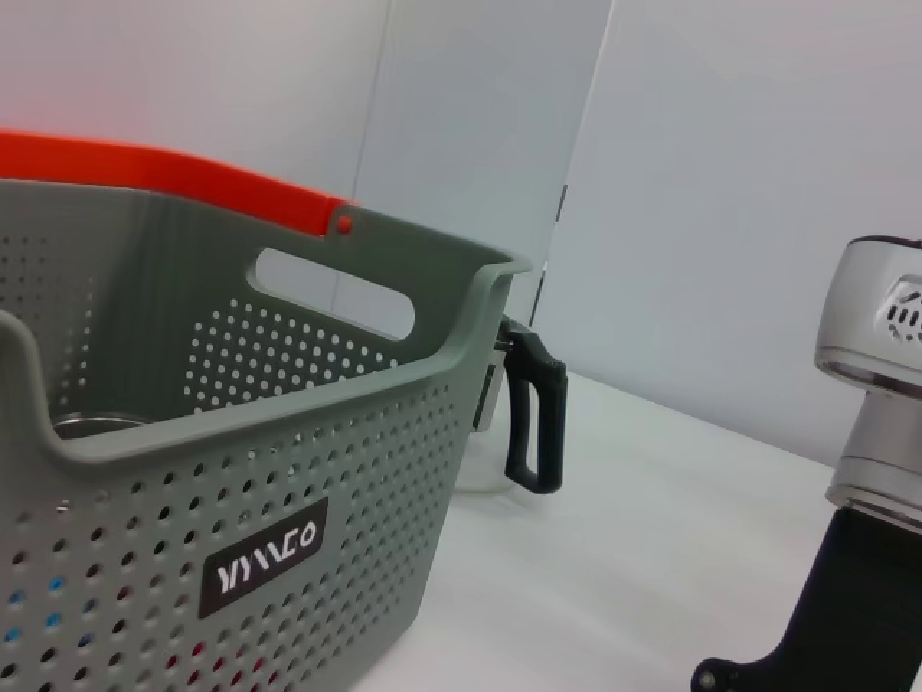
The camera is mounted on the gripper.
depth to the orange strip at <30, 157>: 44.2 centimeters
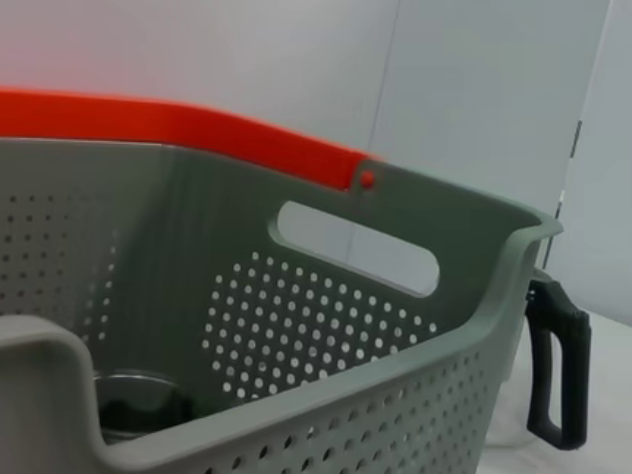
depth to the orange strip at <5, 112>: 42.8 centimeters
